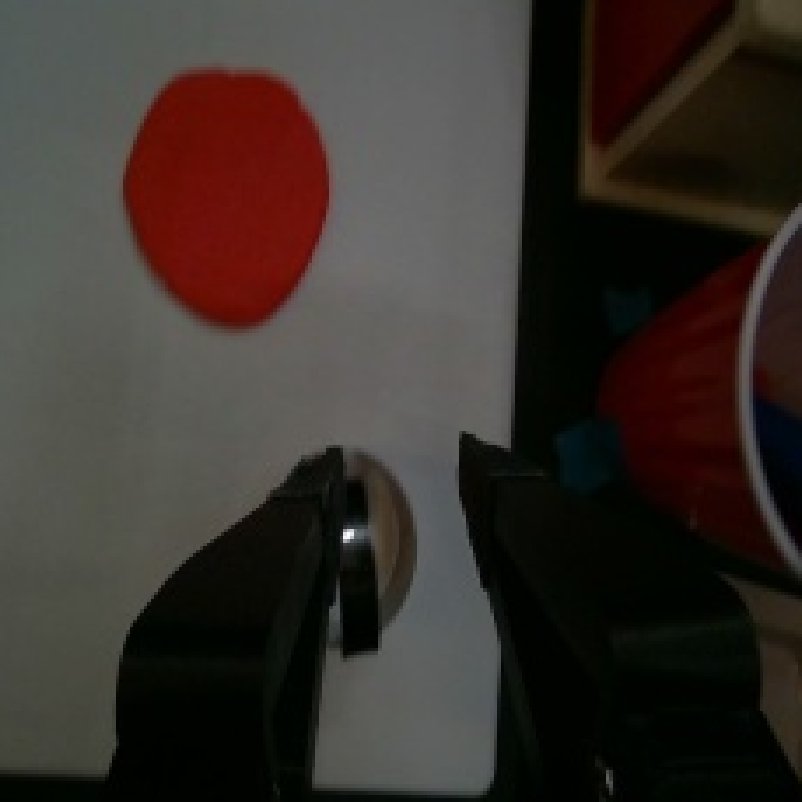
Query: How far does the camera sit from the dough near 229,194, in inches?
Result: 9 in
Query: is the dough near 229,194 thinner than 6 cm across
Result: No
